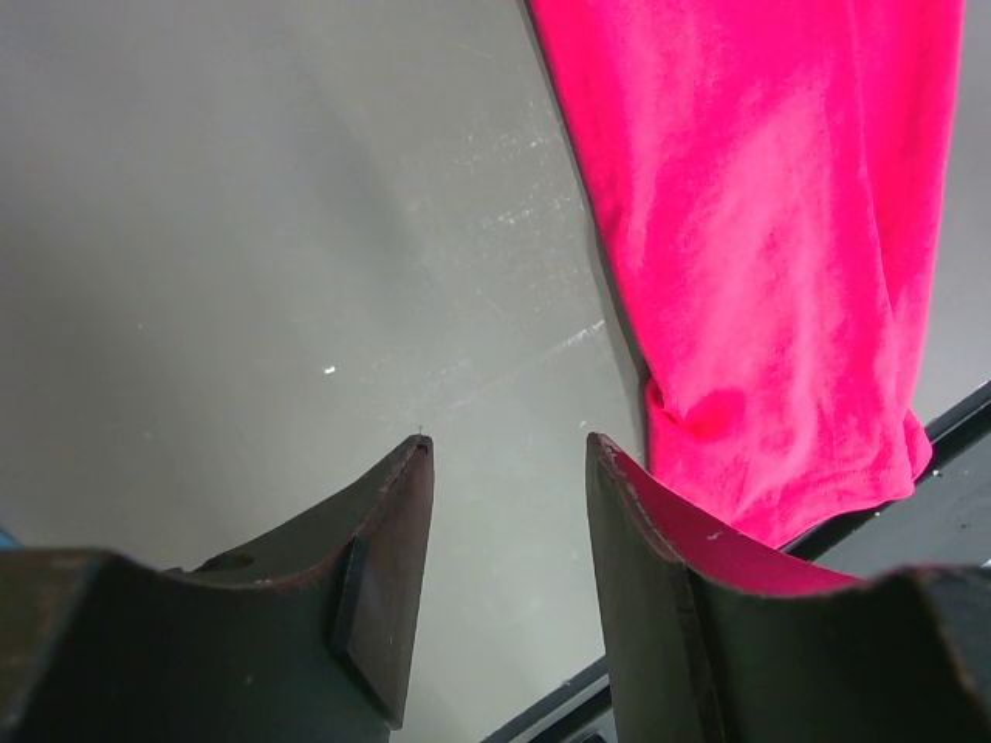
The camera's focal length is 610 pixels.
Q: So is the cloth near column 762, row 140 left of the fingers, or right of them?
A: right
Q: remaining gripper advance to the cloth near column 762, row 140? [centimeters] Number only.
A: 16.2
